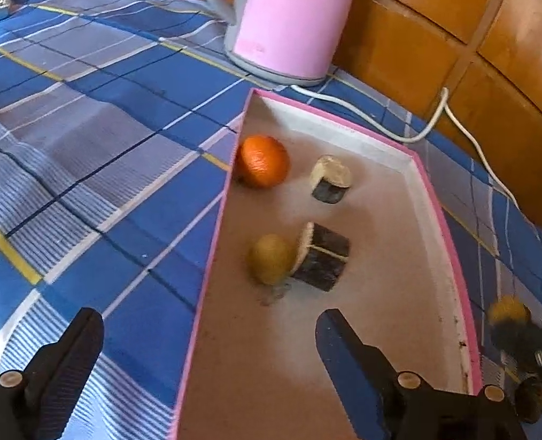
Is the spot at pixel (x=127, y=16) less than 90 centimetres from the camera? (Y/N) Y
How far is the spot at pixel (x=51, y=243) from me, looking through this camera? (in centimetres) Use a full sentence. The spot at pixel (x=51, y=243) has a depth from the camera of 15.5 centimetres.
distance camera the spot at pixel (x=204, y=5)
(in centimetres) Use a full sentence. From the lens, the spot at pixel (x=204, y=5) is about 52.1 centimetres away.
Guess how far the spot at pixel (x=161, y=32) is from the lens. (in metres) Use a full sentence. The distance from the camera to the spot at pixel (x=161, y=32) is 0.399 metres.
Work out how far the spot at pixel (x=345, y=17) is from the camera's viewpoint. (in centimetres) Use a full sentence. The spot at pixel (x=345, y=17) has a depth from the camera of 35.2 centimetres.
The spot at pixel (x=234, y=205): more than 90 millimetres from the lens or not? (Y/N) Y
